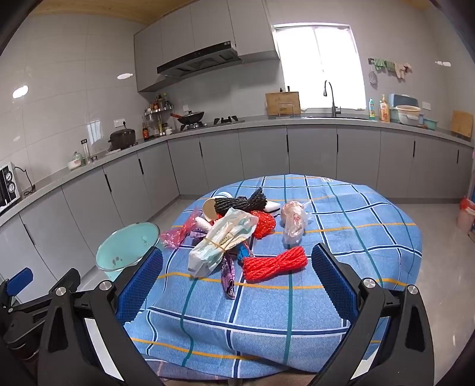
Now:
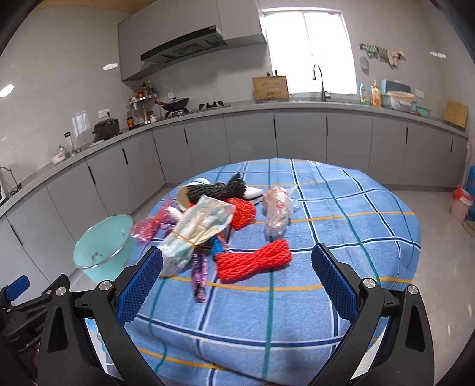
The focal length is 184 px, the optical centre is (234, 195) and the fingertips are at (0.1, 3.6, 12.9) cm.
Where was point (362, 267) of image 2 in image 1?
[366, 270]
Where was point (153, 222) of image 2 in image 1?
[181, 230]
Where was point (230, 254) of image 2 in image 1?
[255, 258]
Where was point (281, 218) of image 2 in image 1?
[298, 228]
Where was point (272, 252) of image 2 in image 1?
[290, 256]
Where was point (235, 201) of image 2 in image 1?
[257, 213]
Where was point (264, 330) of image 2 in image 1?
[285, 321]
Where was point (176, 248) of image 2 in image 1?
[208, 253]
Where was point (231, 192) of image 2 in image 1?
[253, 205]
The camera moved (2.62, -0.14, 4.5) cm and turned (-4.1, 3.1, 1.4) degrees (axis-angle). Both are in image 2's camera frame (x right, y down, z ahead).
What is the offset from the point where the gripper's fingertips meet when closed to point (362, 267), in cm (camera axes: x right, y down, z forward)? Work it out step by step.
Same point in image 1: (366, 270)
Lens distortion: too large to triangulate
Depth: about 19.3 cm
Right of the camera: about 17.5 cm
Down from the camera: about 9.8 cm
From the fingertips = (right, down, depth) - fingertips = (17.5, 9.8, 19.3) - (0.1, 3.6, 12.9) = (17.4, 6.2, 6.4) cm
Would closing now pinch that exact spot? no
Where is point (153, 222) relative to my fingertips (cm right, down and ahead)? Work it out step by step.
Same point in image 1: (181, 230)
Lens distortion: too large to triangulate
Depth: about 33.7 cm
Right of the camera: about -16.1 cm
Down from the camera: about 5.3 cm
From the fingertips = (right, down, depth) - fingertips = (-16.1, 5.3, 33.7) - (0.1, 3.6, 12.9) = (-16.2, 1.7, 20.8) cm
Would closing now pinch that exact spot? no
